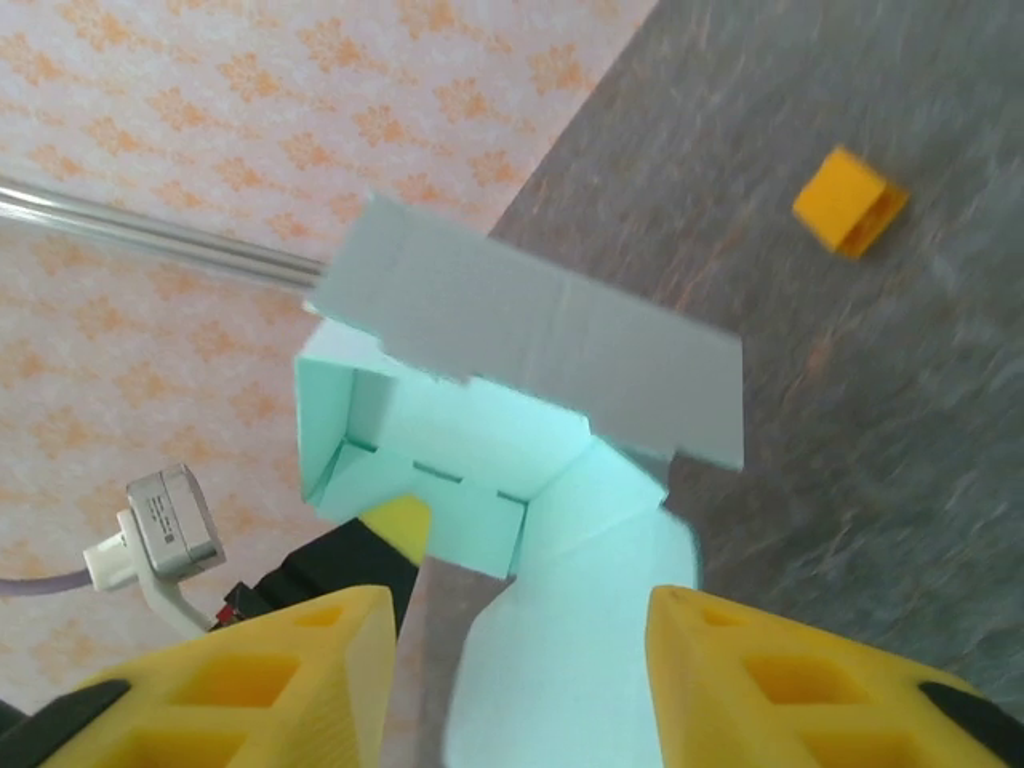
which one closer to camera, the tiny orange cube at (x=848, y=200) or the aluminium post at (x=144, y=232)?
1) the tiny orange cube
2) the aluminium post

1

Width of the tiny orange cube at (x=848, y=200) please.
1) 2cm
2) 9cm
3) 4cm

3

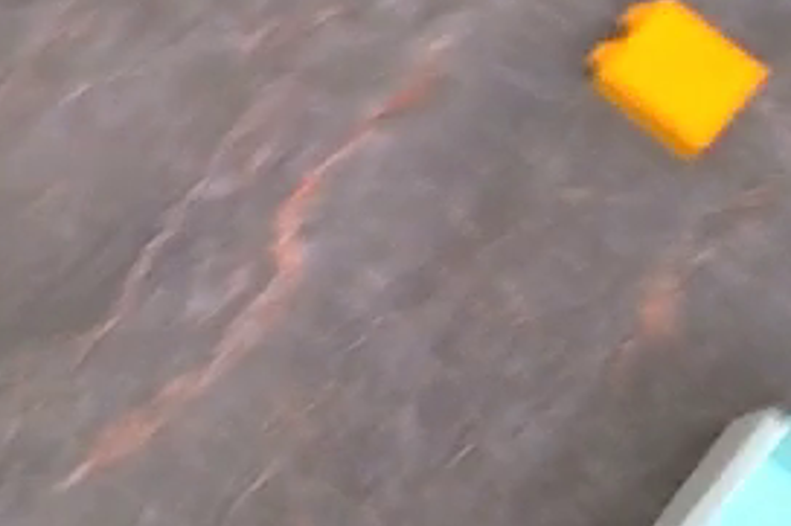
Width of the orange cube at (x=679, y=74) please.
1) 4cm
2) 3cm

1

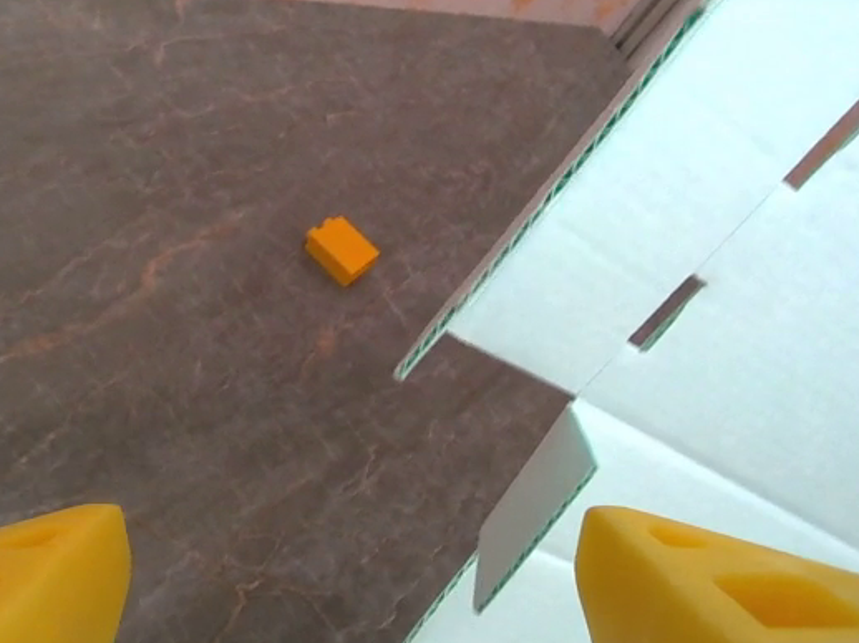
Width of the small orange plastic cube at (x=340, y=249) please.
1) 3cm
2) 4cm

2

